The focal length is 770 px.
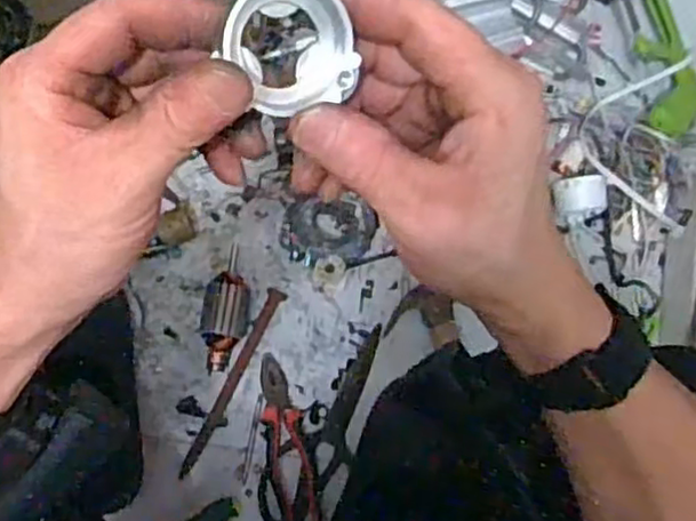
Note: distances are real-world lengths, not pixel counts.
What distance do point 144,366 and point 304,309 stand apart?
0.669 ft

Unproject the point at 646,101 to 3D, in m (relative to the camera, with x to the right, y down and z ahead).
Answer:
(0.362, -0.193, 1.019)

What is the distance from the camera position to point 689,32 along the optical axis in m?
1.057

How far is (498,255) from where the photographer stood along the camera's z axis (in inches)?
11.75

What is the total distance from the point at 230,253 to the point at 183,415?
0.204 m

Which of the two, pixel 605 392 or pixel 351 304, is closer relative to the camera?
pixel 605 392

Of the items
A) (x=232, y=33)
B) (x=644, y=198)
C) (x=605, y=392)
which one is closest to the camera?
(x=232, y=33)

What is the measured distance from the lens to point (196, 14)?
0.870 feet

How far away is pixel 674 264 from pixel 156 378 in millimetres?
628

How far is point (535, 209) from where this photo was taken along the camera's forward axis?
302 millimetres

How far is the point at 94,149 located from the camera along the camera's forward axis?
0.849 feet

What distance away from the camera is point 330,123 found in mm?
274

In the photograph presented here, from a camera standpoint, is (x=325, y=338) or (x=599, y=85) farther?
(x=599, y=85)

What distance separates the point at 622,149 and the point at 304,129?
80.1 centimetres

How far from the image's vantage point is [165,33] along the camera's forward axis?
0.871ft

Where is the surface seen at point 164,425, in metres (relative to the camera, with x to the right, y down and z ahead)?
(-0.216, 0.194, 0.868)

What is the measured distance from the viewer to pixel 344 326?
0.926 metres

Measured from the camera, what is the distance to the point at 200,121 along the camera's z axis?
0.843 feet

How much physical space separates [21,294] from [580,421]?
24.9cm

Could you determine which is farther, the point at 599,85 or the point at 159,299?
the point at 599,85

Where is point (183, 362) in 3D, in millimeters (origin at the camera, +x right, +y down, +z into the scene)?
(-196, 122, 888)

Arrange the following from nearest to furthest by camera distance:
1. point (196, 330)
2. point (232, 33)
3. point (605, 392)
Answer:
point (232, 33) < point (605, 392) < point (196, 330)

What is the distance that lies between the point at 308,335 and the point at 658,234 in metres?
0.439
